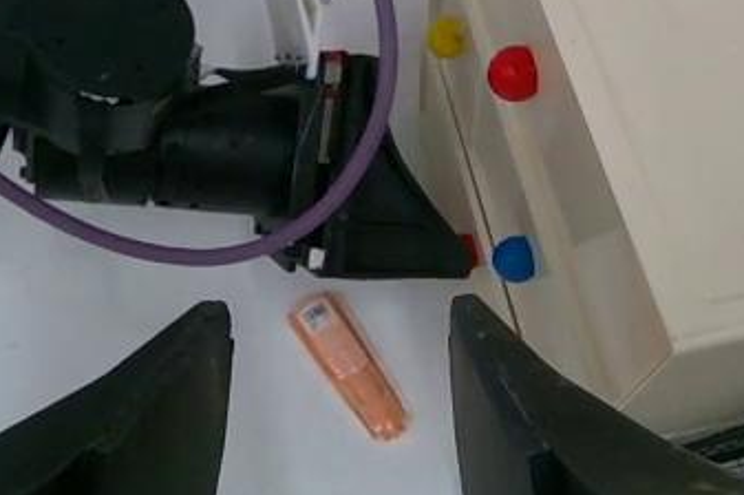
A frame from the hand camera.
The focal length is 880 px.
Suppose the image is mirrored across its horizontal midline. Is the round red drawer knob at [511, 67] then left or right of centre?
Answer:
right
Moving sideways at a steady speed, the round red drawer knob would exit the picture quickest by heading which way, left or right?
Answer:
right
